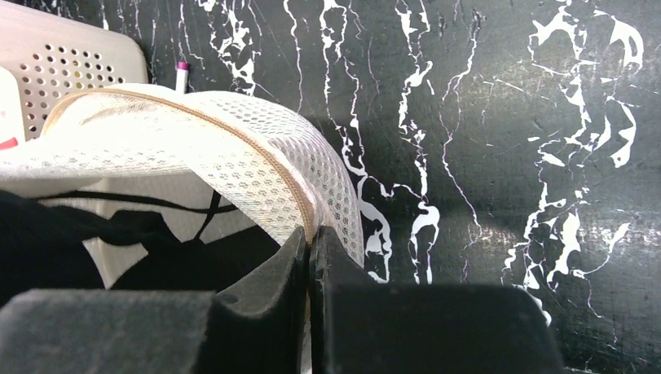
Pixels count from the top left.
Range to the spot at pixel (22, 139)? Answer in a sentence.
Its depth is about 308 millimetres.

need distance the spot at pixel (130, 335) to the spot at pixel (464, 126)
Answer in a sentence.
They're about 237 millimetres apart.

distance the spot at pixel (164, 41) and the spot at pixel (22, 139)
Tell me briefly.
About 166 millimetres apart.

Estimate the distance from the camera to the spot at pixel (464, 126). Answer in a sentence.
I'd say 235 millimetres.

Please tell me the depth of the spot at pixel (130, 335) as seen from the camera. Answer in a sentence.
I'd say 32 millimetres.

